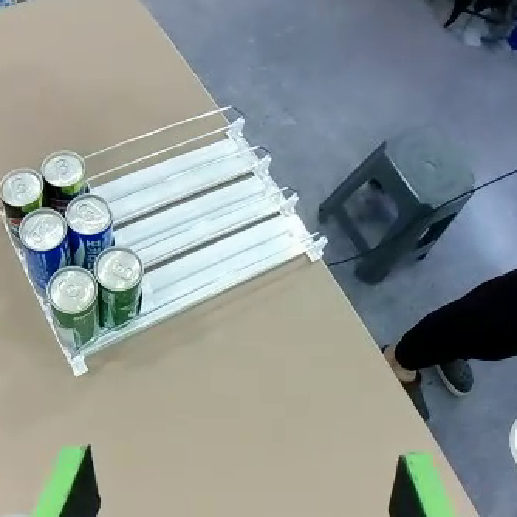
What width must the gripper clear to close on the green can located at [71, 293] (centimeters)? Tell me briefly. Answer: Just about 4.8 centimeters.
Tell me the distance from the viewpoint to the green can located at [71, 293]. [centimeters] Answer in a sentence. Answer: That's 54.9 centimeters.
